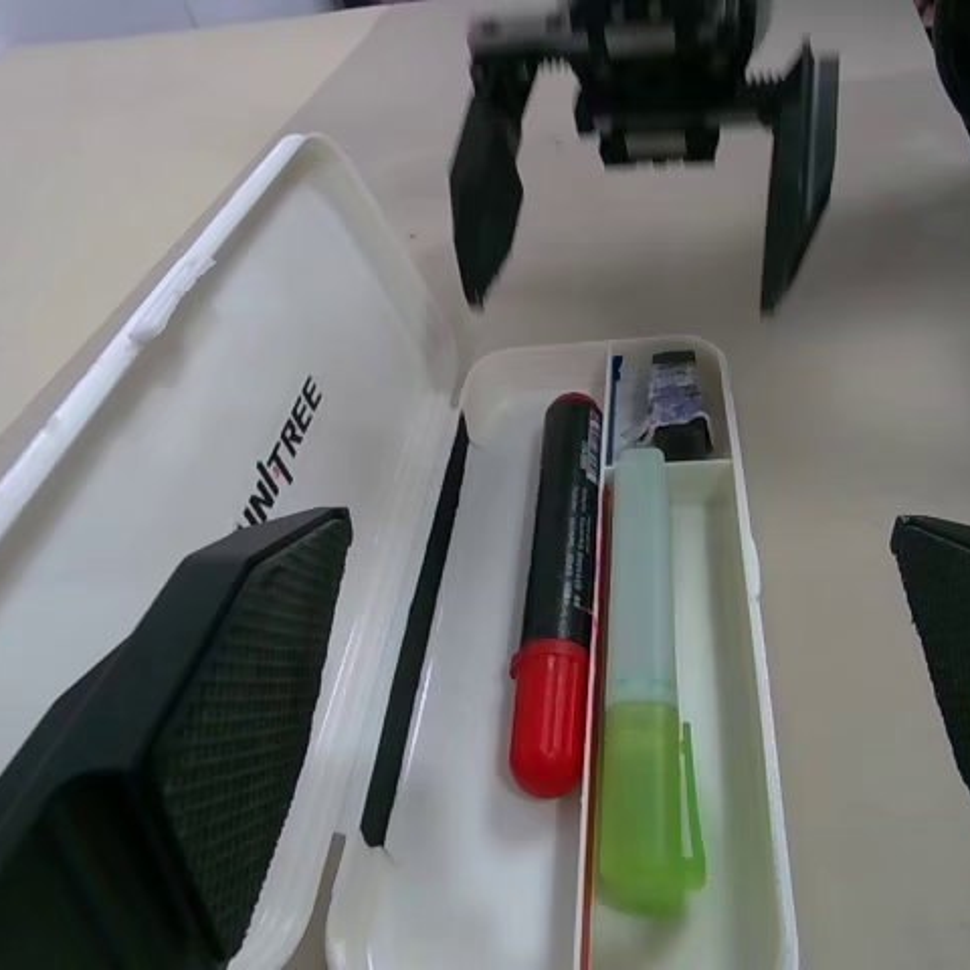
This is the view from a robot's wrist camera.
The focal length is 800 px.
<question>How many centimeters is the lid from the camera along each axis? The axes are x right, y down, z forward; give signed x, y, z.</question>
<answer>-7.2, -2.7, 19.6</answer>
